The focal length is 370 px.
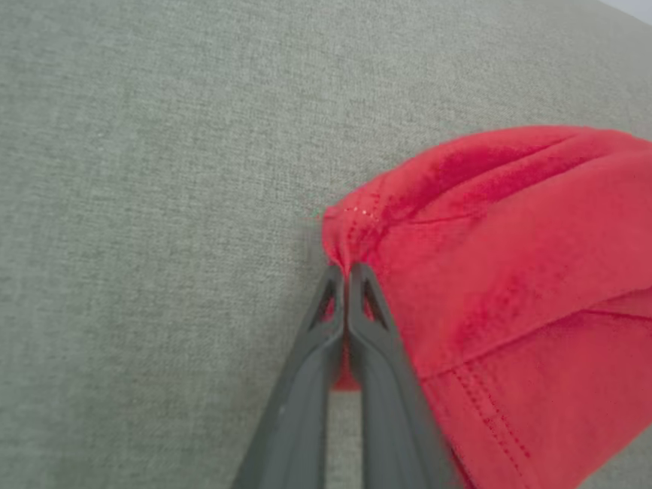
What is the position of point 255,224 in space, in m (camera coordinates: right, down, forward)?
(-0.022, -0.006, 0.114)

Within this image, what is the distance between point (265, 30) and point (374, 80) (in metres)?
0.048

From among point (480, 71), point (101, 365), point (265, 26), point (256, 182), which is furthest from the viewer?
point (480, 71)

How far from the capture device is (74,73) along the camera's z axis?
0.117 m

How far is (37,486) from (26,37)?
0.135 m

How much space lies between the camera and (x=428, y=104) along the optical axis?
15.0 centimetres

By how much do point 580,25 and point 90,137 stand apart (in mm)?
305

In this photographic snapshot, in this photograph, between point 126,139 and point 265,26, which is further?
point 265,26

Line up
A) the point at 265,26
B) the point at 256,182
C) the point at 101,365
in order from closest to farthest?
the point at 101,365 → the point at 256,182 → the point at 265,26

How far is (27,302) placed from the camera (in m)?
0.094

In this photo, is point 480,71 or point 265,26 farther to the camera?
point 480,71

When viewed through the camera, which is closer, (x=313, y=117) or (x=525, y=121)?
(x=313, y=117)

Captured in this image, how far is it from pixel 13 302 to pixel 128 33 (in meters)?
0.097

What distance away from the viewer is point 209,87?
12.7 cm

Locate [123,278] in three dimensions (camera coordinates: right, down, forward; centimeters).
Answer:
(-5.5, 0.9, 10.0)

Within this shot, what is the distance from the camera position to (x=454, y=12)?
0.189 meters

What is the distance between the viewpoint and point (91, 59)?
4.73 inches

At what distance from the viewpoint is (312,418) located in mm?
62

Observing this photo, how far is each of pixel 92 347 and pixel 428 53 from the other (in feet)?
0.568

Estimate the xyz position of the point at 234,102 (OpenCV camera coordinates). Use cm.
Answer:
(-3.2, -5.0, 12.7)

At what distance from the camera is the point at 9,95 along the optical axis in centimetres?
10.9

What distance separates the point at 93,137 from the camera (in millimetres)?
111

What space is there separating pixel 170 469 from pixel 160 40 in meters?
0.138
